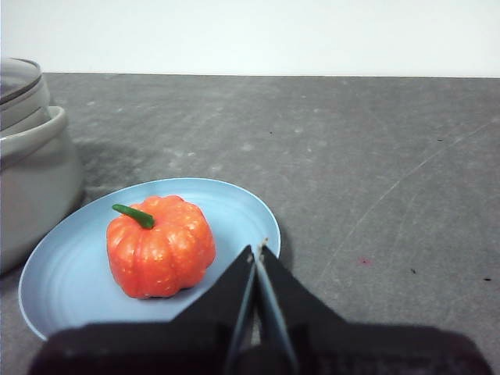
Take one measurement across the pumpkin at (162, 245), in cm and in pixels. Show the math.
True span ≈ 7.5 cm
Edge pixels: (110, 268), (208, 225)
Span in pixels = √((208 - 110)² + (268 - 225)²) = 107 px
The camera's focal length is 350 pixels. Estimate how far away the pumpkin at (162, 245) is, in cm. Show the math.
Depth = focal length × true span / span in pixels = 350 × 7.5 / 107 = 24.5 cm
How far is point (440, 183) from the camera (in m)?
0.376
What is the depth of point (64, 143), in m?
0.320
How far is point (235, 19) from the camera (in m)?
0.716
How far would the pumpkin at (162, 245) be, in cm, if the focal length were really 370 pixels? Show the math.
Depth = focal length × true span / span in pixels = 370 × 7.5 / 107 = 25.9 cm
